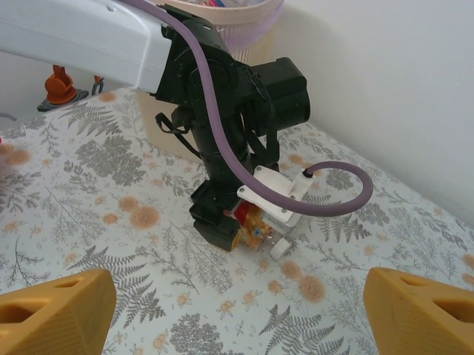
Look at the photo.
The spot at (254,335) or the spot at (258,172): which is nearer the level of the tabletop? spot at (254,335)
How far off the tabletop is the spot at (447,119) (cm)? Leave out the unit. 13.5
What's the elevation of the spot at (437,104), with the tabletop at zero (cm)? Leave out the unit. 15.1
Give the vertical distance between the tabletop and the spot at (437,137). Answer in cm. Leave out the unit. 9.4
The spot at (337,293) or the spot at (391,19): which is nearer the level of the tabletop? spot at (337,293)
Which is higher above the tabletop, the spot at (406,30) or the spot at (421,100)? spot at (406,30)
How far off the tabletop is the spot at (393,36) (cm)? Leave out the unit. 22.7
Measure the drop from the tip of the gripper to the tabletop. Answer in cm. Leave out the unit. 33.7
